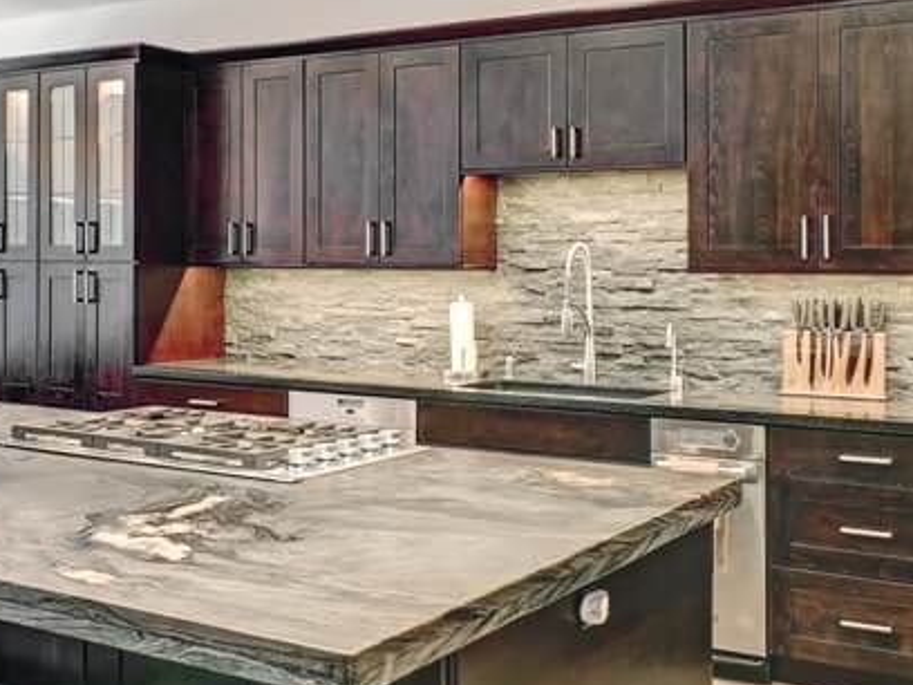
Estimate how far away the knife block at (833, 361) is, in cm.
463.3
